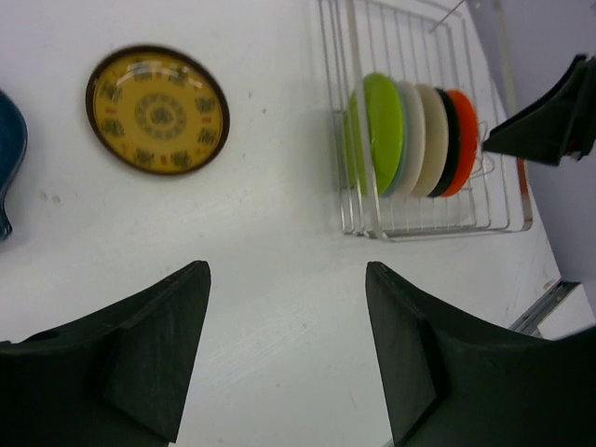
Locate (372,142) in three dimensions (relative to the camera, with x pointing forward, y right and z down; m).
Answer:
(0.417, 0.082, -0.098)

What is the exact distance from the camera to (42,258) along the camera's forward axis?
1.133ft

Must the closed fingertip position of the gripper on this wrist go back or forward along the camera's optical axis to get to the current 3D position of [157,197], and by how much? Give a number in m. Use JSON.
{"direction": "forward", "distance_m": 0.253}

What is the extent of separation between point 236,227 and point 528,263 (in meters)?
0.61

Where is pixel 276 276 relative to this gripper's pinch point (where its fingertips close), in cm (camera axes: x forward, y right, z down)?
(31.0, -2.5, 4.4)

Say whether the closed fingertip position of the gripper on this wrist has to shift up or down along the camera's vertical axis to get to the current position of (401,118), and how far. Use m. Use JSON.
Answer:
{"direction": "up", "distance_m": 0.134}

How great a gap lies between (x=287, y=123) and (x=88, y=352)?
18.04 inches

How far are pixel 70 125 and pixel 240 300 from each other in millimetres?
261

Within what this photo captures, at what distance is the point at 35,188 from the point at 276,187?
0.26 metres

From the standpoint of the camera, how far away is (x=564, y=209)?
748 mm

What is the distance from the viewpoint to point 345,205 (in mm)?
524

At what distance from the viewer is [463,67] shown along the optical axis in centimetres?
69.5

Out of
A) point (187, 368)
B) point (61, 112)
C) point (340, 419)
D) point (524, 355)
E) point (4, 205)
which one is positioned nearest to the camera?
point (524, 355)

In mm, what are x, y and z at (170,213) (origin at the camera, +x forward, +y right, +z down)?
(407, -145, -16)

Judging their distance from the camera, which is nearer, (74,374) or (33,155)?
(74,374)

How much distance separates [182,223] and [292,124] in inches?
7.95

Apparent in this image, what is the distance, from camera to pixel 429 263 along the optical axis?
591 millimetres

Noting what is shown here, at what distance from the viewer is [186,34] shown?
0.44 metres

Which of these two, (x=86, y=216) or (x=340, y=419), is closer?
(x=86, y=216)

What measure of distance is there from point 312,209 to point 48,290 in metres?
0.31

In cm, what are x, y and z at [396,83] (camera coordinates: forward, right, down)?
(41.2, 10.9, -16.5)

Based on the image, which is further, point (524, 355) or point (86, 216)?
point (86, 216)

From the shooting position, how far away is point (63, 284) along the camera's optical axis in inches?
13.82

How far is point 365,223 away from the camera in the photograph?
1.760 ft

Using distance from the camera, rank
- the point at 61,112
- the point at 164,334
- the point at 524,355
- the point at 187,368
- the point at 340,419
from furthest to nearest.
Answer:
1. the point at 340,419
2. the point at 61,112
3. the point at 187,368
4. the point at 164,334
5. the point at 524,355

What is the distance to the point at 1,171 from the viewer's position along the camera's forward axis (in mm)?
309

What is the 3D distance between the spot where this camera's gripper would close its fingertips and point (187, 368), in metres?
0.05
